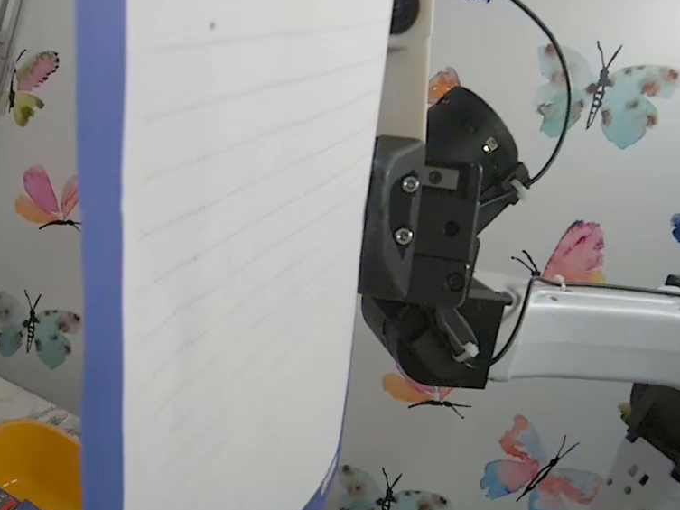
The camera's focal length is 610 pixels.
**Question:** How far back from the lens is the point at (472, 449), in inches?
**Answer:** Seen from the camera, the point at (472, 449) lies at a depth of 33.9 in.

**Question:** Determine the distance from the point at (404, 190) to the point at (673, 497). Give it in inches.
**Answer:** The point at (404, 190) and the point at (673, 497) are 14.1 in apart.

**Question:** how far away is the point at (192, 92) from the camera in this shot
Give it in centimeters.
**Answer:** In this image, the depth of the point at (192, 92) is roughly 9.9 cm.

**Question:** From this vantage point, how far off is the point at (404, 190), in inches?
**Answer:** The point at (404, 190) appears at a camera distance of 10.1 in.

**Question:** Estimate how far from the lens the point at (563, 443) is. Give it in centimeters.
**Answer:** Along the camera's viewing axis, the point at (563, 443) is 86.0 cm out.

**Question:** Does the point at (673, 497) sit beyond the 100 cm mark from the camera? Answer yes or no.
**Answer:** no

